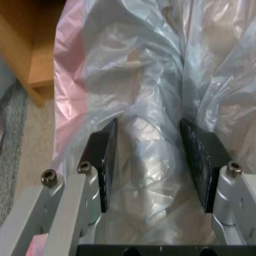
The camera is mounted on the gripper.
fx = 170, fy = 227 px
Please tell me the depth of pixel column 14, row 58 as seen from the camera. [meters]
0.341 meters
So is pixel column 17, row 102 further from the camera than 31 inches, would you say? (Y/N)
N
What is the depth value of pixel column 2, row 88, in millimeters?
402 millimeters
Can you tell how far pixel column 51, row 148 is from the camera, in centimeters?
39.0 centimeters
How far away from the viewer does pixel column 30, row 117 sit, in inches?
16.7 inches
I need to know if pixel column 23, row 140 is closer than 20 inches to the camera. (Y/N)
Y
